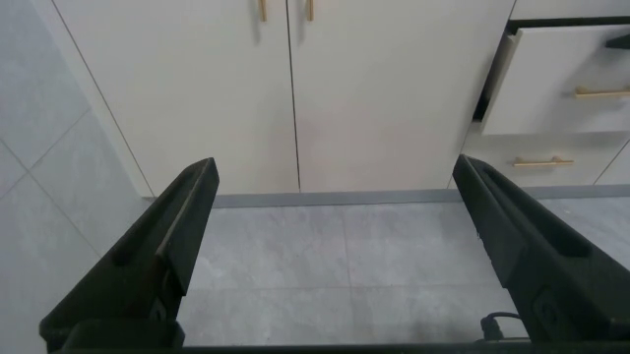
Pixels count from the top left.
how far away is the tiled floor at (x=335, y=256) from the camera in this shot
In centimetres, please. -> 93.0 centimeters
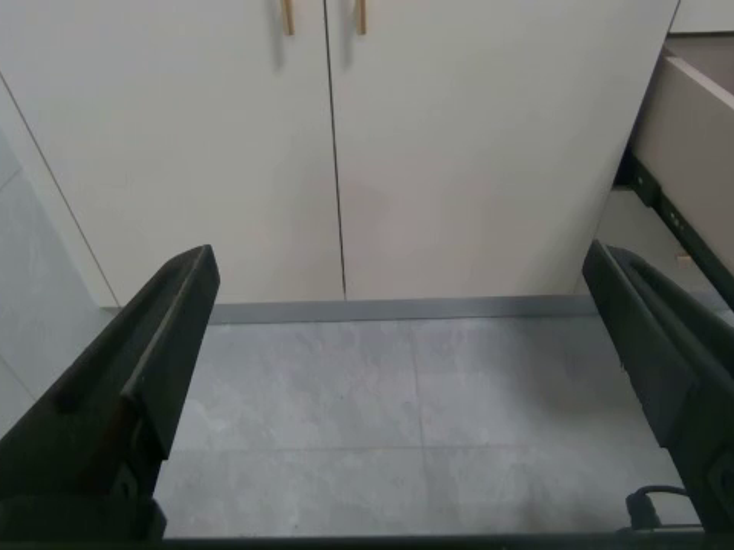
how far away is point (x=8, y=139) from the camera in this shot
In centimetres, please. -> 69.0 centimeters
